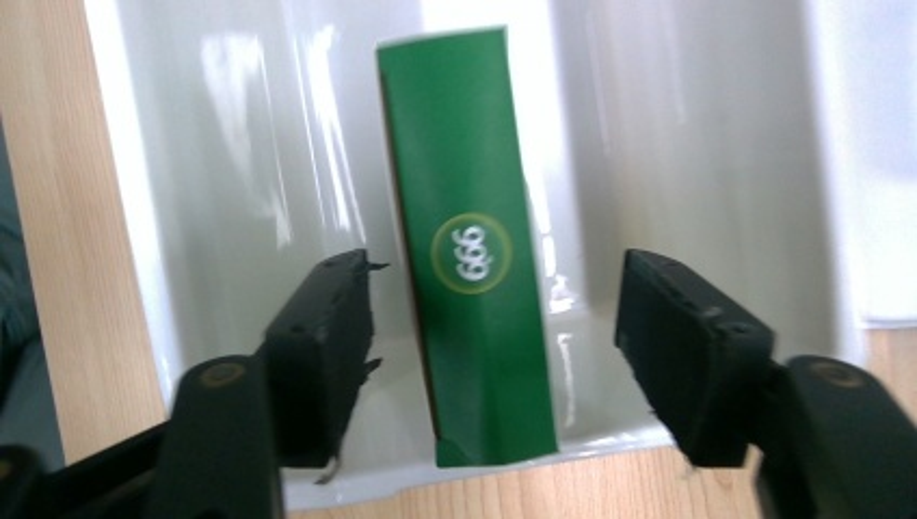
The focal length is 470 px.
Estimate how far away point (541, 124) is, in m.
0.237
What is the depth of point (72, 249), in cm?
24.1
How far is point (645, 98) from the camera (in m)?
0.235
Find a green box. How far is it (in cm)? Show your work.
Position in the image: (470, 273)
Opposite edges: (440, 38), (496, 463)
Apparent size = sqrt((496 - 440)**2 + (463 - 38)**2) = 429 px
Real size ~ 7.2 cm
Distance from the camera = focal length * real size / apparent size = 470 * 7.2 / 429 = 7.9 cm
